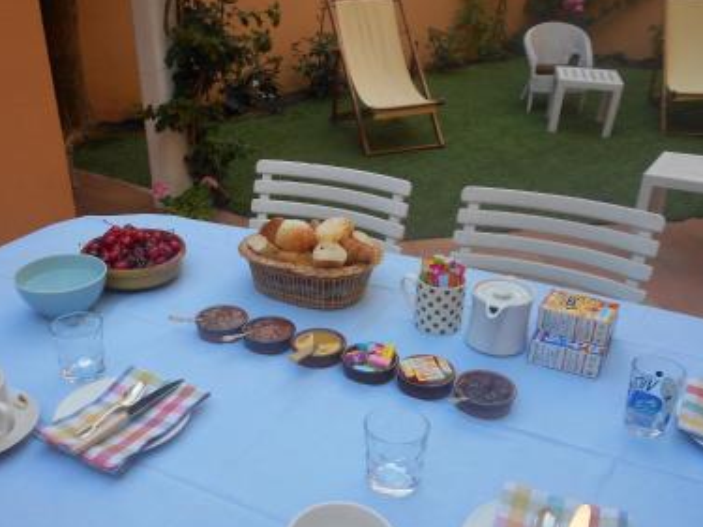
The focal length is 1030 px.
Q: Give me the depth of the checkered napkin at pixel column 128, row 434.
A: 4.0 feet
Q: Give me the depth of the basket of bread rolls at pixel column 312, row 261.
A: 4.9 feet
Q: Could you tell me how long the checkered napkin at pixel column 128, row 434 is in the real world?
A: 0.6 feet
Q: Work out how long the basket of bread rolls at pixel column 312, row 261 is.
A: 0.6 feet
